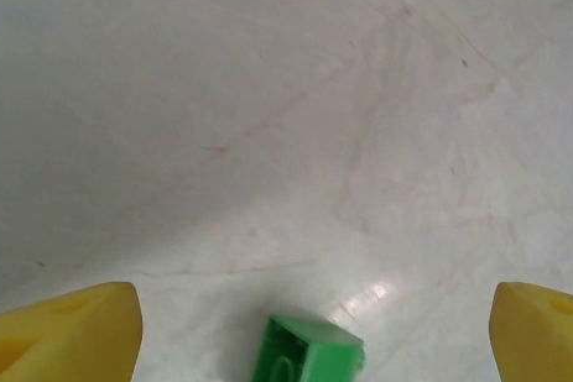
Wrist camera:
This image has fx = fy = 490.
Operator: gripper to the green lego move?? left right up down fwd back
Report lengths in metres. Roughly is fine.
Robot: Left 0.00 meters, down 0.05 meters and forward 0.03 meters.
